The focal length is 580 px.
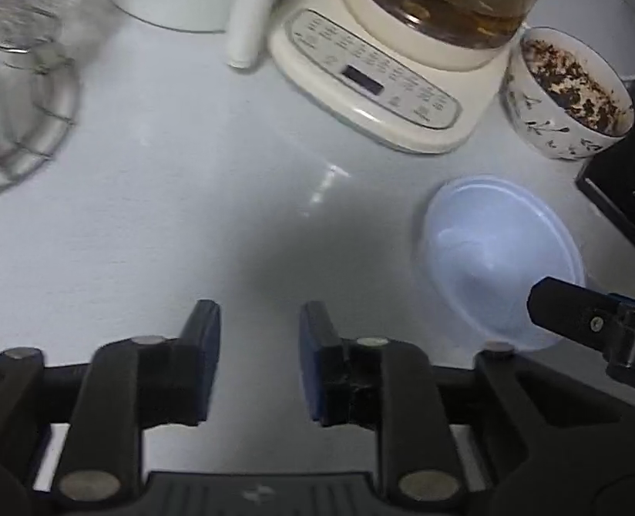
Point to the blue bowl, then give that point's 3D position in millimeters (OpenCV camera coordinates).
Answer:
(502,260), at (129, 4, 390)

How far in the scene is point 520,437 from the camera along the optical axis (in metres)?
0.07

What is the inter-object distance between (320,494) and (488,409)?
41mm

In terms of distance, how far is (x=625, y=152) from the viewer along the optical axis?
1.602 feet

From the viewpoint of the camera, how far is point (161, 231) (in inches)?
12.85

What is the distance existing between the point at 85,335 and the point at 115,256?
50 mm

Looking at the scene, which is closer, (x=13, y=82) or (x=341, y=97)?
(x=13, y=82)

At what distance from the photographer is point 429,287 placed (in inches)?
14.36

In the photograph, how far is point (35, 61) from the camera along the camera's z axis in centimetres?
31.4

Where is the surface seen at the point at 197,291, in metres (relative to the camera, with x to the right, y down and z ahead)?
(-0.066, 0.019, 0.316)

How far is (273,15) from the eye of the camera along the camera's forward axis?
40.0 cm

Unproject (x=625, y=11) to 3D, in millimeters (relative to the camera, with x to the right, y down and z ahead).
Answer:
(456, -336, 692)

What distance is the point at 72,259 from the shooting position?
0.985 feet

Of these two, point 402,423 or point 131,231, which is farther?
point 131,231

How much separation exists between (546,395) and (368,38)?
36.9 cm

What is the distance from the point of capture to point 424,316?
0.35 m

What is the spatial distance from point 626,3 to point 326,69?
2.019ft

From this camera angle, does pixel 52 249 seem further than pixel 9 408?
Yes
